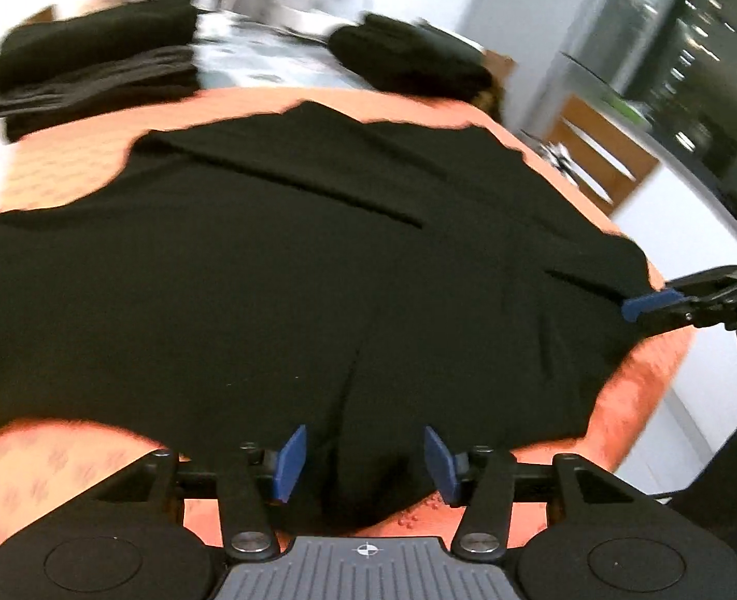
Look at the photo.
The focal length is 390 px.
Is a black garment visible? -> yes
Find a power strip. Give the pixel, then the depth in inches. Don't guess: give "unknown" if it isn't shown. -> unknown
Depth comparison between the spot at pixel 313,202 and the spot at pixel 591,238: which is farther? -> the spot at pixel 591,238
